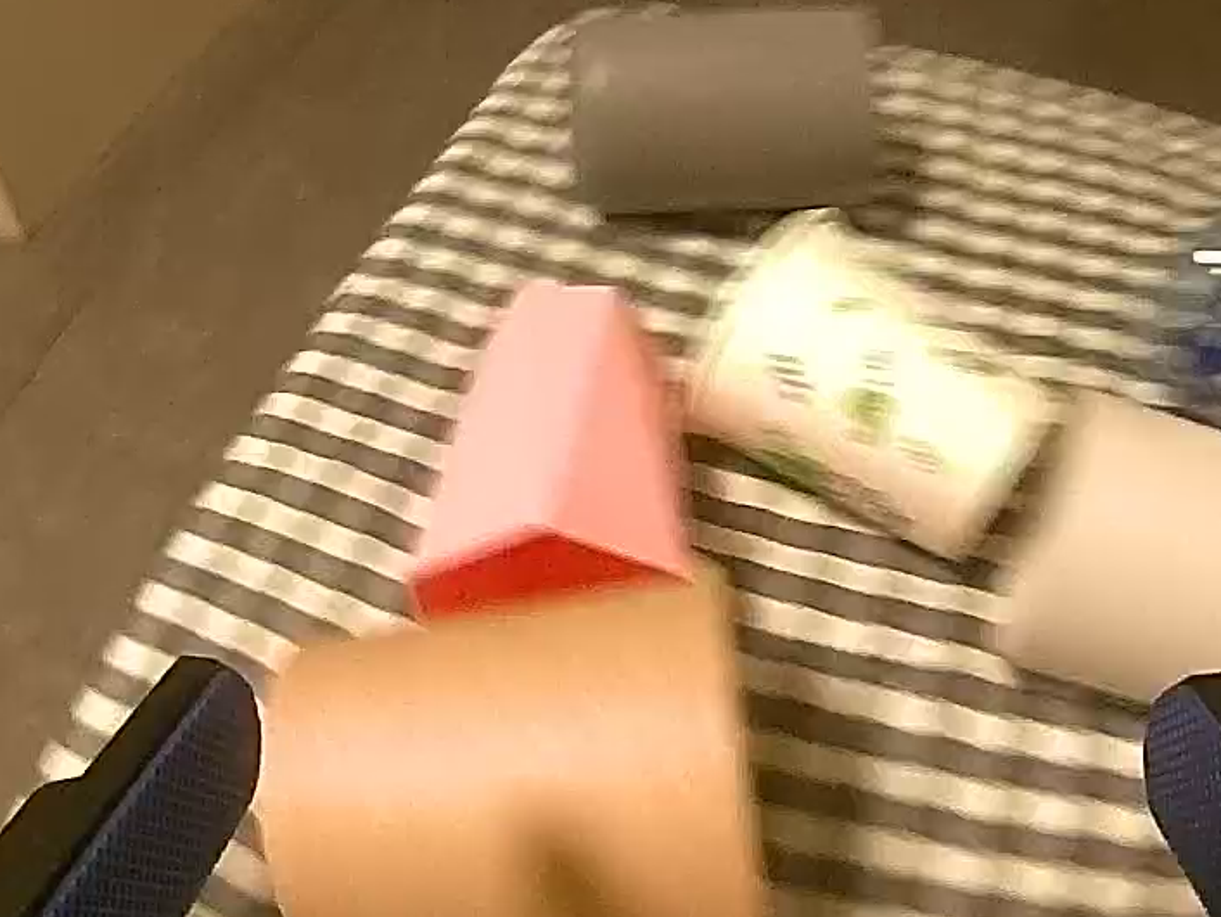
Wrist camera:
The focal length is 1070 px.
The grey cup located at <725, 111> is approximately 66 millimetres in width.
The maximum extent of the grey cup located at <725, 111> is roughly 96 millimetres.
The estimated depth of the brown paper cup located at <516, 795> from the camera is 164 millimetres.
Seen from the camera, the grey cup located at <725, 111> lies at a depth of 334 millimetres.
